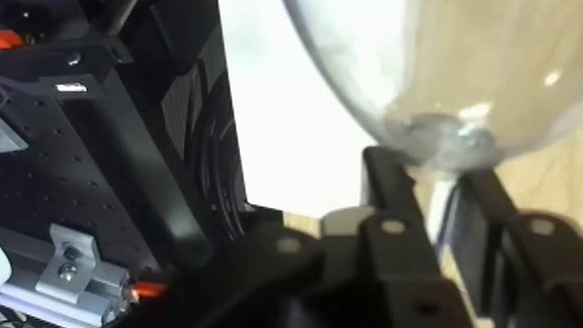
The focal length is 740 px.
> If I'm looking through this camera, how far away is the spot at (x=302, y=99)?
Around 32.3 cm.
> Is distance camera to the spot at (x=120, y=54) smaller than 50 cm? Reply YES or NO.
YES.
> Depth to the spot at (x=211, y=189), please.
Around 58.2 cm.
